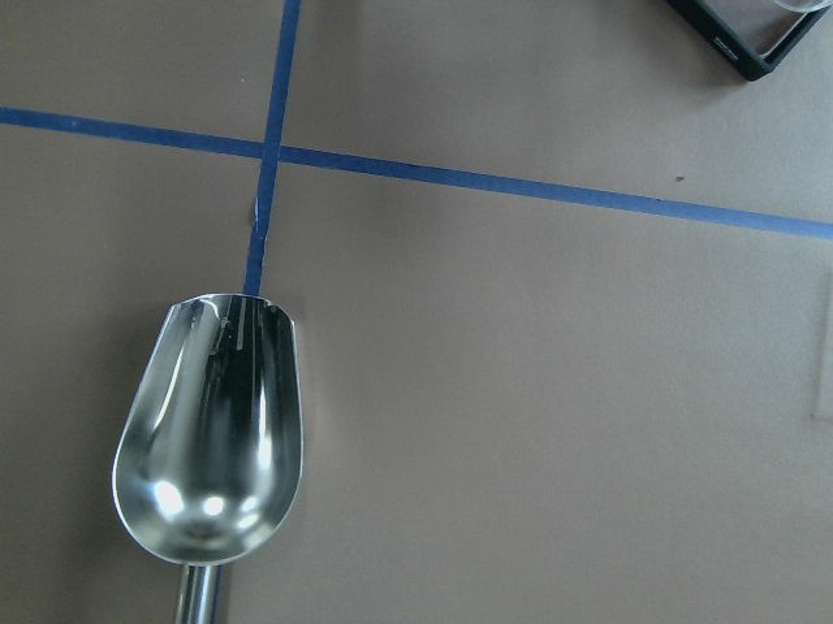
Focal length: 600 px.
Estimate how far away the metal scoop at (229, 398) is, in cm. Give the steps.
Physical size: about 14.9 cm
Edge pixels: (175, 562), (263, 299)
Size in the image = sqrt((263 - 175)^2 + (562 - 299)^2) = 277 px
Distance from the camera = focal length * physical size / size in the image = 600 * 14.9 / 277 = 32.3 cm
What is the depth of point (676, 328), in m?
0.382
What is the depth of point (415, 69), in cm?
37.8
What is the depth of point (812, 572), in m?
0.381
